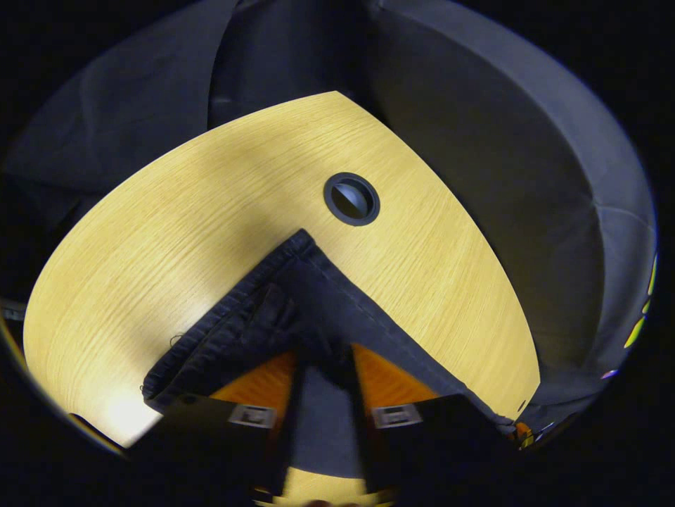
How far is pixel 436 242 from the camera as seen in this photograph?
27.6 cm

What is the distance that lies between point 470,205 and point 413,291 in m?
0.225

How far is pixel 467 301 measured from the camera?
0.956ft

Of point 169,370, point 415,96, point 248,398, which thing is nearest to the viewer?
point 248,398

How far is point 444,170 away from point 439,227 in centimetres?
12.2

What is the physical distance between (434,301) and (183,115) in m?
0.548

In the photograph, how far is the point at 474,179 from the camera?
11.43 inches

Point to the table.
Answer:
[164, 232]

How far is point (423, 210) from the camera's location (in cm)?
28.1

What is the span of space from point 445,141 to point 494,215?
16.2 cm

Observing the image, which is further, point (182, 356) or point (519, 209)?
point (519, 209)

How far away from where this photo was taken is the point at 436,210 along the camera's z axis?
29.4cm

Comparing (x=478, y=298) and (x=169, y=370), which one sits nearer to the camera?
(x=169, y=370)

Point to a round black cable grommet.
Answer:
(351, 198)

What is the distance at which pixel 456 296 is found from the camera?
0.279 meters

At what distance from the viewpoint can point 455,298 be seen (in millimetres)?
277

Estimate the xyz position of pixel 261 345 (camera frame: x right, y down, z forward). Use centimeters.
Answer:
(-5.7, 7.9, 15.1)

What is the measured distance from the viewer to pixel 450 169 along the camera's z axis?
1.001 ft

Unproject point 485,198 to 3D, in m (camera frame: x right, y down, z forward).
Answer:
(0.243, -0.103, 0.303)
